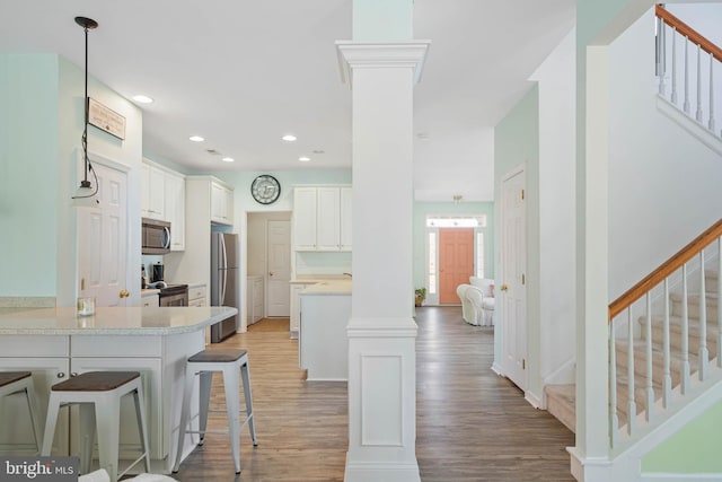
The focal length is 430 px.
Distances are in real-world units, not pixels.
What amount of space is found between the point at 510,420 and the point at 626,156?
2155mm

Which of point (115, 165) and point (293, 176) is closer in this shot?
point (115, 165)

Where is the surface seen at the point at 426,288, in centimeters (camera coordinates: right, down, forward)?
(167, 120, 1089)

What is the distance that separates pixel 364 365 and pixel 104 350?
143 centimetres

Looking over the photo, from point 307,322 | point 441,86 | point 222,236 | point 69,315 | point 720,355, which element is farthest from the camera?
point 222,236

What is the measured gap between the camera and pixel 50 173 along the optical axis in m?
3.05

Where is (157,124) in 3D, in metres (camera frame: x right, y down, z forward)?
(-2.20, -1.25, 4.63)

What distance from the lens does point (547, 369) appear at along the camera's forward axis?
11.3ft

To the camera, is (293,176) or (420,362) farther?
(293,176)

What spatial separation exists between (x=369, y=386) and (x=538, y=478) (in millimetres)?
1116

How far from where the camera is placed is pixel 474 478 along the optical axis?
2.41 m

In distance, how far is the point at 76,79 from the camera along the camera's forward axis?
325 centimetres

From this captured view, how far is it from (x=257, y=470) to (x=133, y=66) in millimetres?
2959

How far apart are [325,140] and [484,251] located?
680 cm

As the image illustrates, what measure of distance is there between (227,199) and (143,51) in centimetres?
396

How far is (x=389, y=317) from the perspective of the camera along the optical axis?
7.36ft

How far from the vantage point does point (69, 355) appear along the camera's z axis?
2.36 m

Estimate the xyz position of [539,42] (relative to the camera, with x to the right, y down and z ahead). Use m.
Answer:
(1.19, -1.32, 2.85)

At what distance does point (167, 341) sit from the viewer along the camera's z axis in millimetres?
2424

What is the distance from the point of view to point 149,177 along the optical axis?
16.8 ft

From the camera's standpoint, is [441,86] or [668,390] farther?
[441,86]

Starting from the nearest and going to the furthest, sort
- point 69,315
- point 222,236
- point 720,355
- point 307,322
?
1. point 720,355
2. point 69,315
3. point 307,322
4. point 222,236

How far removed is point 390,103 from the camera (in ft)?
7.38
